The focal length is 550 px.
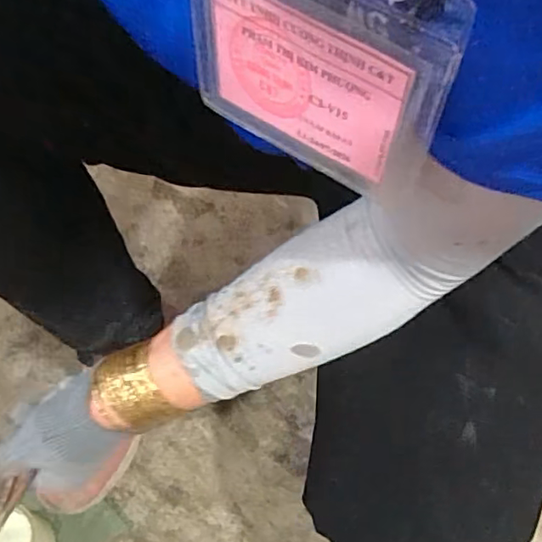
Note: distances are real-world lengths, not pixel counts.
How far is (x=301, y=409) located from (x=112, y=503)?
0.710ft

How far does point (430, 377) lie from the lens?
333 mm

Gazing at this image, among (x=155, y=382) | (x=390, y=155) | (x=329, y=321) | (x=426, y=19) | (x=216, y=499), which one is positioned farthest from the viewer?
(x=216, y=499)

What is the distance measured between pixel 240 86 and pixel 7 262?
11.24 inches

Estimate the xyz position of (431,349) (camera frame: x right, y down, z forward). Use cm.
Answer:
(10.2, 5.0, 33.8)

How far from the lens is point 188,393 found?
330mm

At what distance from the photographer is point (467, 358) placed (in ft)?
1.06

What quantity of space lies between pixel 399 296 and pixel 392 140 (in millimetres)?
112

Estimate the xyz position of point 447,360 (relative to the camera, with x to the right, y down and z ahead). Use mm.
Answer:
(110, 56, 330)

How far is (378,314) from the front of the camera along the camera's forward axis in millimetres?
299

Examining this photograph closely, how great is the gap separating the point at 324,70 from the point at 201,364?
185 millimetres

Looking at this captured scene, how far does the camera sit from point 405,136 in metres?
0.19

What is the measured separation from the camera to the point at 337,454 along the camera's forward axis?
0.36 m

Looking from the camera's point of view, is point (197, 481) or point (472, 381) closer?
point (472, 381)

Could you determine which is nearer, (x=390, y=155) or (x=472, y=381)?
(x=390, y=155)

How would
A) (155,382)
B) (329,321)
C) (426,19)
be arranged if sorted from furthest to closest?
(155,382) > (329,321) > (426,19)

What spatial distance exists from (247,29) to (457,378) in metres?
0.22

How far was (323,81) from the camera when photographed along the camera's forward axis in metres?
0.20

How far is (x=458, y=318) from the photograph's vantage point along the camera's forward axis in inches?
13.10

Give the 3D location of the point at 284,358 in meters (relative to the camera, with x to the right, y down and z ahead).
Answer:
(0.008, 0.052, 0.316)

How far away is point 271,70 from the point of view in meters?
0.21

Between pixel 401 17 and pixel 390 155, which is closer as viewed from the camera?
pixel 401 17
